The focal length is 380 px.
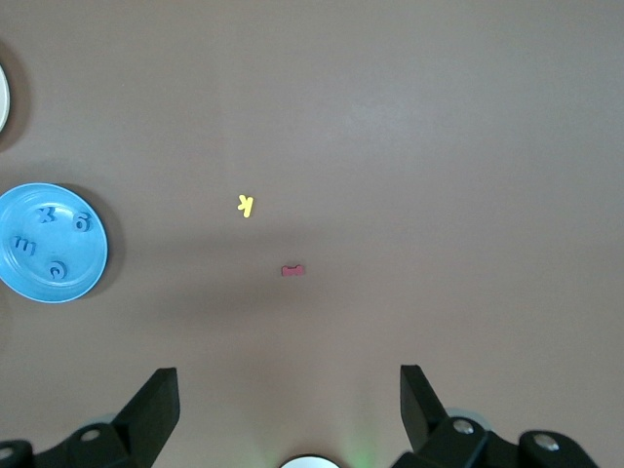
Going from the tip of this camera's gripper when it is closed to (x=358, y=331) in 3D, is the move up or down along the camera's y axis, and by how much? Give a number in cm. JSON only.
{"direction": "down", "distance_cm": 10.7}

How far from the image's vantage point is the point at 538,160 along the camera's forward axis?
0.598 meters

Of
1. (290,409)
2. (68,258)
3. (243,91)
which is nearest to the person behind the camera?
(243,91)

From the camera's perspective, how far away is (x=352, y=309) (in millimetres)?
647

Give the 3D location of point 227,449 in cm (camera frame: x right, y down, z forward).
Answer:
(-16.1, 40.1, 70.0)

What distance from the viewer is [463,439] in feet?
0.322

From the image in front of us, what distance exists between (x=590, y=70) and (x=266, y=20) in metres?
0.500

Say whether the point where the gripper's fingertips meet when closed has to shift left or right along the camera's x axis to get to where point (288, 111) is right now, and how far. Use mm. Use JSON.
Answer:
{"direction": "left", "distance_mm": 30}

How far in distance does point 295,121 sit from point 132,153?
0.881 ft

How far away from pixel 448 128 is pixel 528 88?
13.6 cm

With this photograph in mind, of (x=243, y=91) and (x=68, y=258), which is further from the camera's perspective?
(x=68, y=258)

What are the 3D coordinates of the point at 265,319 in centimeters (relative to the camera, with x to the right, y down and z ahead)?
(-8.3, 14.4, 65.1)

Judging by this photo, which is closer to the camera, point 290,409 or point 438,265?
point 438,265

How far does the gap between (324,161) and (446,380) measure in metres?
0.441

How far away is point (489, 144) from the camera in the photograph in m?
0.595

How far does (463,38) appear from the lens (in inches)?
22.33

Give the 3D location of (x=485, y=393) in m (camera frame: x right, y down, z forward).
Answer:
(0.307, 0.284, 0.673)

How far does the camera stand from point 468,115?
0.587 metres

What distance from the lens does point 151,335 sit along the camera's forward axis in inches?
25.97

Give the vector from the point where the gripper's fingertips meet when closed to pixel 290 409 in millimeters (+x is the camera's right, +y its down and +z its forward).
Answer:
(-33, 257, 519)

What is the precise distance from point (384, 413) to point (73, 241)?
0.617 meters

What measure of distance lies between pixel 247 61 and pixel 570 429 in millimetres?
852

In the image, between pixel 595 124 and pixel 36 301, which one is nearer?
pixel 595 124

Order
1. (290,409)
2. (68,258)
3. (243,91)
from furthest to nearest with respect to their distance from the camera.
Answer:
(290,409) > (68,258) > (243,91)

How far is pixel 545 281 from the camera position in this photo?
634 mm

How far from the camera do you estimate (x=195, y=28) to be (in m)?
0.569

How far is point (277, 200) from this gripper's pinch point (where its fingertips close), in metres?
0.468
